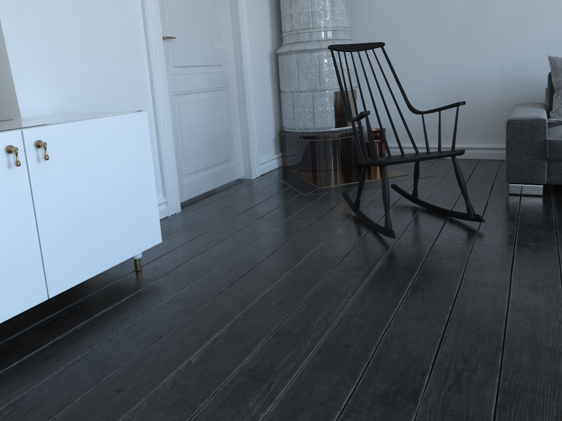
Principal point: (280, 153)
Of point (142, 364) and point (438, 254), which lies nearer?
point (142, 364)

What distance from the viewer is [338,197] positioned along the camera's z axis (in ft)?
10.6

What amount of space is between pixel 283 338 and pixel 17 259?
926mm

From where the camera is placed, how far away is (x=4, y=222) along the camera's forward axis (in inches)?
62.0

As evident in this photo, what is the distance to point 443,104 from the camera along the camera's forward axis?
4216mm

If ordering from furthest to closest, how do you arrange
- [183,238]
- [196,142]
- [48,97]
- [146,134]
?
[196,142] → [183,238] → [48,97] → [146,134]

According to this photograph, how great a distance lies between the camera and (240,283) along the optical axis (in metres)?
2.03

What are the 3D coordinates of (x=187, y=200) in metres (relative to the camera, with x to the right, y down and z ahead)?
(-0.66, 0.34, 3.44)

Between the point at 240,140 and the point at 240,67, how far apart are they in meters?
0.59

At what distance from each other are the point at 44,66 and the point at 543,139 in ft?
9.10

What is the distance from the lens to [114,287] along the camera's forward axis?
2.07 meters

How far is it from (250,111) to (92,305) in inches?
90.0

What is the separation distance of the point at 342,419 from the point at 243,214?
1.87 metres

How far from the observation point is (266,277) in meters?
2.07

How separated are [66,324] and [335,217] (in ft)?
5.07

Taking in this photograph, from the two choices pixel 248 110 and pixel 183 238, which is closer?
pixel 183 238

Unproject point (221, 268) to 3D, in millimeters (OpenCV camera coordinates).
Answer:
(-270, 525, 2195)

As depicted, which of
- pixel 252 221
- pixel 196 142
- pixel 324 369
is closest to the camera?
pixel 324 369

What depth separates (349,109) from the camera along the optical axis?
2845 millimetres

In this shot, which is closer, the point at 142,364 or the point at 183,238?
the point at 142,364

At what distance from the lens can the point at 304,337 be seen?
158cm

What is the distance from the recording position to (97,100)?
260 centimetres

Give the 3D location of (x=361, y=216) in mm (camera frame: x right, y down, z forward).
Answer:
(456, 360, 2722)
